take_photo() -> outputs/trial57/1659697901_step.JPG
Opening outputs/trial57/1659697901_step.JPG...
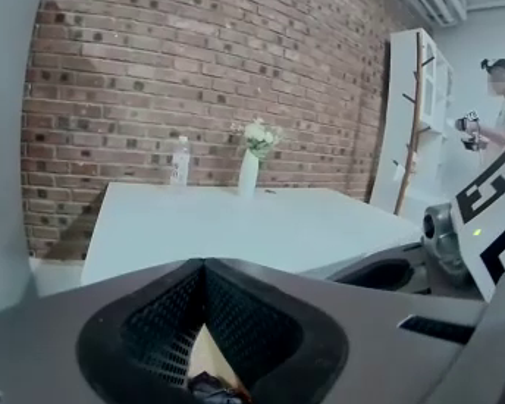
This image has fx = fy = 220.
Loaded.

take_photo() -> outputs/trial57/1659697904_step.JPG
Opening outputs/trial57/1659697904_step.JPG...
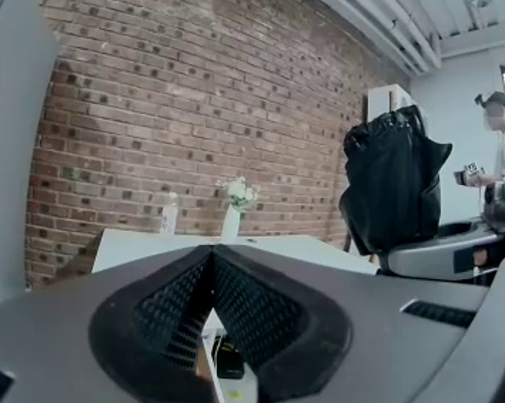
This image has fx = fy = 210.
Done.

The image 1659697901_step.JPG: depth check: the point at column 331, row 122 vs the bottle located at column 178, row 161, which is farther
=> The point at column 331, row 122 is more distant.
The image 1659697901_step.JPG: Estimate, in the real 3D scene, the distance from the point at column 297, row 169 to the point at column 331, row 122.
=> Estimated: 35.7cm.
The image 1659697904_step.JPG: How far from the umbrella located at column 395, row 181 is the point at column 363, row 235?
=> Roughly 6.4cm in a straight line.
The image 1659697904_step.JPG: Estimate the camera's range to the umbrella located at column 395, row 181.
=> The umbrella located at column 395, row 181 sits about 18.4cm away.
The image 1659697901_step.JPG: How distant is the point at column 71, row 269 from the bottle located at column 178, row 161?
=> The distance is about 66.6cm.
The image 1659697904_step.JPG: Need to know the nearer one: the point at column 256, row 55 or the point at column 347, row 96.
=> Going with the point at column 256, row 55.
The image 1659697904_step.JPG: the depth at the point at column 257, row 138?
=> It's roughly 113.6cm from the lens.
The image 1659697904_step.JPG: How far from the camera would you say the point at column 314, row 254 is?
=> 114.5cm.
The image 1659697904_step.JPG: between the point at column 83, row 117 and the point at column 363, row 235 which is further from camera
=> My answer is the point at column 83, row 117.
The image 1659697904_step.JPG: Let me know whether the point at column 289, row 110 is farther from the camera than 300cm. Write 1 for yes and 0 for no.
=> 0
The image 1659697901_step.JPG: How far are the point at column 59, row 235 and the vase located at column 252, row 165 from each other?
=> About 85.2cm, straight-line.
